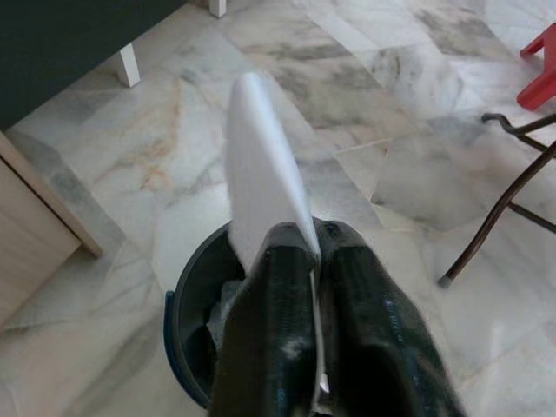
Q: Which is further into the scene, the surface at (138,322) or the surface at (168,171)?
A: surface at (168,171)
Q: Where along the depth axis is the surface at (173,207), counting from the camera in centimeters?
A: 80
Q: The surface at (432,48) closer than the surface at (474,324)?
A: no
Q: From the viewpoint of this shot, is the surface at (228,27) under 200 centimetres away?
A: yes
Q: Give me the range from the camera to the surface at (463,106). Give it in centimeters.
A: 112
